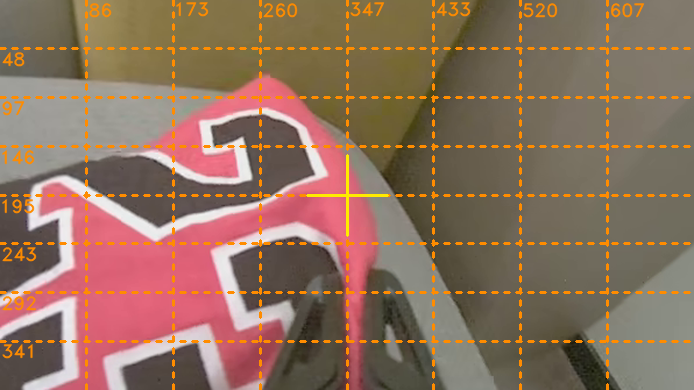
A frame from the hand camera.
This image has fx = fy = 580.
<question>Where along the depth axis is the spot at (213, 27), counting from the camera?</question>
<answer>15.8 inches</answer>
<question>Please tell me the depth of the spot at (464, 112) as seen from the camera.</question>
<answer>22.5 inches</answer>
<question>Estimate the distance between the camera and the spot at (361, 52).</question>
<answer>17.9 inches</answer>
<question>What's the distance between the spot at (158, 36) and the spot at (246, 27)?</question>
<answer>2.4 inches</answer>
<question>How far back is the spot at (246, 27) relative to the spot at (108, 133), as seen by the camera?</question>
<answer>3.3 inches</answer>
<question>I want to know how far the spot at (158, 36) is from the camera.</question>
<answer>16.1 inches</answer>
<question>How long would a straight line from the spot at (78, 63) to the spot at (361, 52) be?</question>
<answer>8.8 inches</answer>
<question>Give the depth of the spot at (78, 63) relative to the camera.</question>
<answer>18.2 inches</answer>
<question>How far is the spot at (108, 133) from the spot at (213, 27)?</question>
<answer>4.7 inches</answer>
